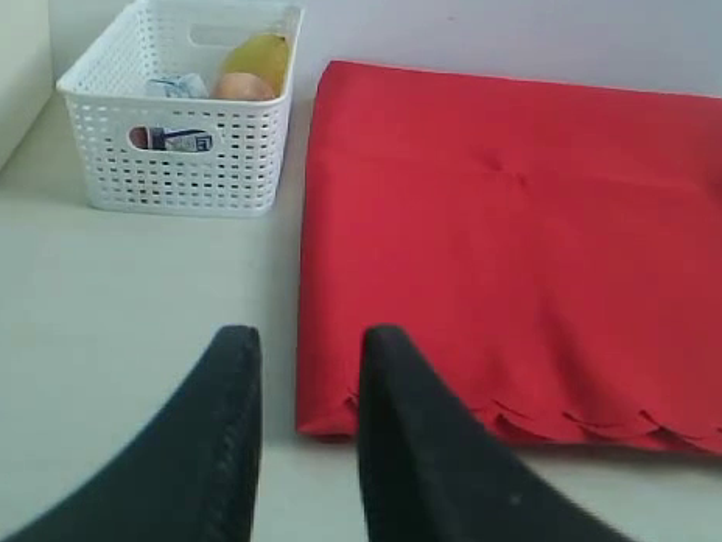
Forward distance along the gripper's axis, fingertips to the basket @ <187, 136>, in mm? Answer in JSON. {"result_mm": 364}
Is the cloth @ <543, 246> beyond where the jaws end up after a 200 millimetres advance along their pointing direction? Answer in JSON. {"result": true}
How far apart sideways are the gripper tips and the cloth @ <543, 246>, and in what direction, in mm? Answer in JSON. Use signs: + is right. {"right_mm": 151}
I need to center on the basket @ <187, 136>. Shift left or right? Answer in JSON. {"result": "left"}
